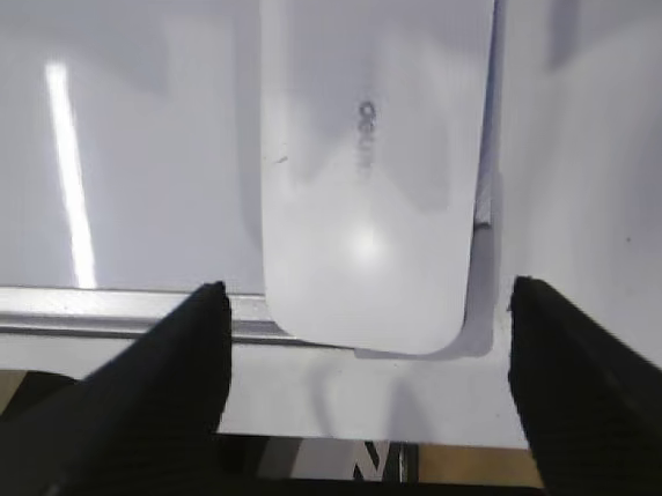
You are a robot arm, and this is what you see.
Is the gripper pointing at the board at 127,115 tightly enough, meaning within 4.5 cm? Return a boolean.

false

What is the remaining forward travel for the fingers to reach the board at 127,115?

9.8 cm

